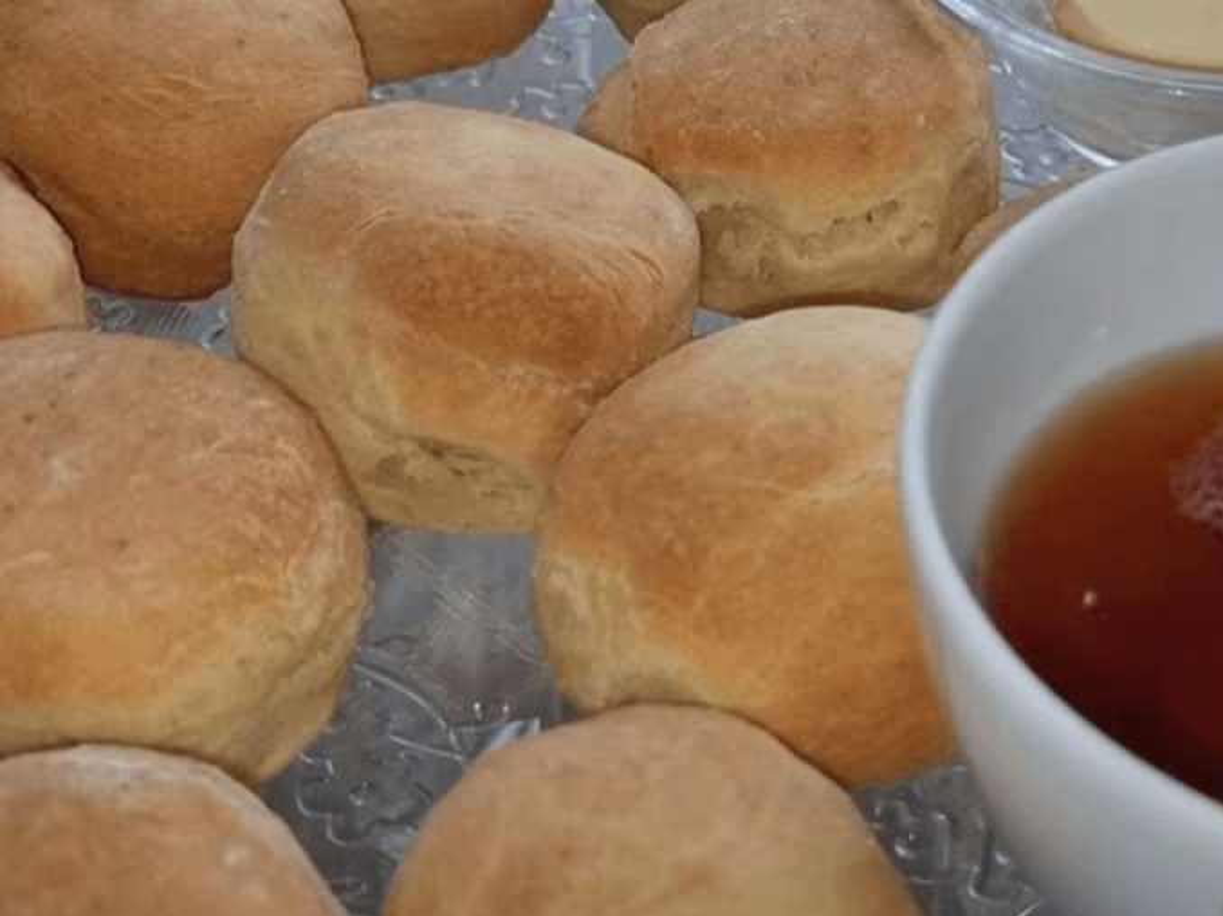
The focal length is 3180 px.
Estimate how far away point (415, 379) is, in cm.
38.7
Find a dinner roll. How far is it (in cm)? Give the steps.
Location: (749, 541)
Edges: (722, 330), (803, 756)
Span in pixels = sqrt((803 - 722)^2 + (756 - 330)^2) = 434 px
Real span ≈ 5.0 cm
Depth = focal length * real span / span in pixels = 3180 * 5.0 / 434 = 36.6 cm
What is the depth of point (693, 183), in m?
0.426
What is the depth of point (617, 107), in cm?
43.5
